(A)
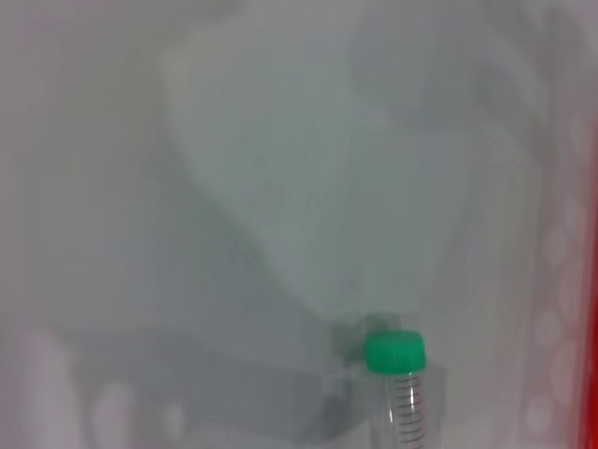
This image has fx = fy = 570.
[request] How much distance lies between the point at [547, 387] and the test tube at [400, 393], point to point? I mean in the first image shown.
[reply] About 0.096 m
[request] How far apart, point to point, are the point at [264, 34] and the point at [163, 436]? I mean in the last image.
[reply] About 0.137 m
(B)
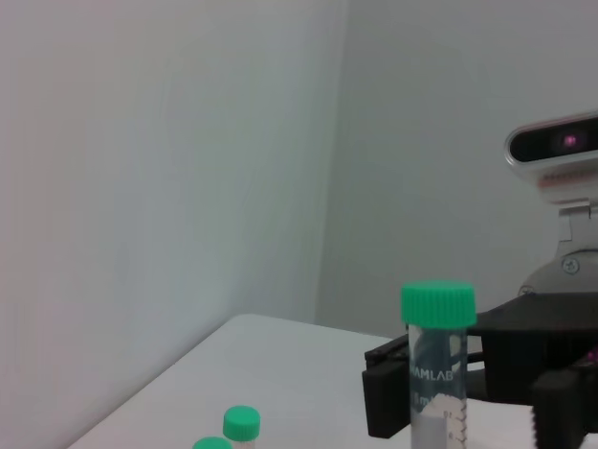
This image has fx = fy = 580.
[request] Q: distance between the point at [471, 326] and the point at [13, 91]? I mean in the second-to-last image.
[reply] About 0.193 m
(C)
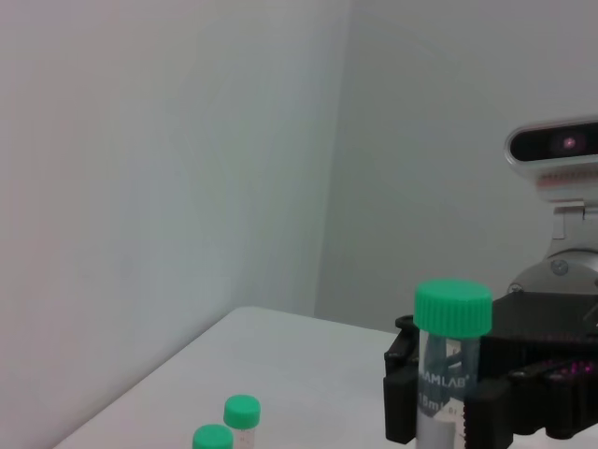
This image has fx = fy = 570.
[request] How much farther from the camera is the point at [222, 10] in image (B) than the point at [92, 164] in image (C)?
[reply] 0.167 m
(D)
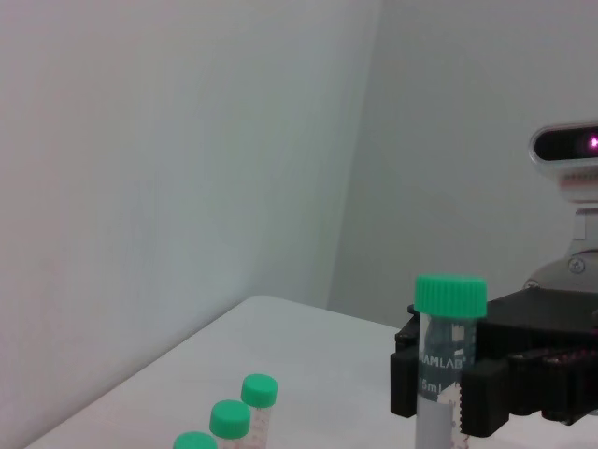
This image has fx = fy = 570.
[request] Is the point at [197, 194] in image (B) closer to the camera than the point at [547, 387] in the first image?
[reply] No
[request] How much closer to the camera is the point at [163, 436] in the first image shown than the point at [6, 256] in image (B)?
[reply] 0.238 m
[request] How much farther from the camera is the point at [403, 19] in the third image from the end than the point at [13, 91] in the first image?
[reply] 0.847 m
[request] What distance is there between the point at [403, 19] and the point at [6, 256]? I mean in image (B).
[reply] About 0.793 m
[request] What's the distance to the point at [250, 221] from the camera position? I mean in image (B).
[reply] About 0.811 m
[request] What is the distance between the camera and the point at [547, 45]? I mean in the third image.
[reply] About 0.937 m
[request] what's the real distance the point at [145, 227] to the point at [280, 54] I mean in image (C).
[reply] About 0.355 m
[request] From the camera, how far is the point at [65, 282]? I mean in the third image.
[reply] About 0.482 m
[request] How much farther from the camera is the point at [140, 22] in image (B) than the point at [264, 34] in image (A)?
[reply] 0.329 m
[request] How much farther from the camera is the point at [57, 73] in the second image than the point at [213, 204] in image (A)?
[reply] 0.252 m
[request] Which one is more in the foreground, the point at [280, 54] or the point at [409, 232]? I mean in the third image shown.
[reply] The point at [280, 54]
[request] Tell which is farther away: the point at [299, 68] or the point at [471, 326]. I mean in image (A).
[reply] The point at [471, 326]
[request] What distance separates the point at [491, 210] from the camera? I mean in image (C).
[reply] About 1.016 m
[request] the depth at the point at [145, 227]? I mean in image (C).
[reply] About 0.574 m
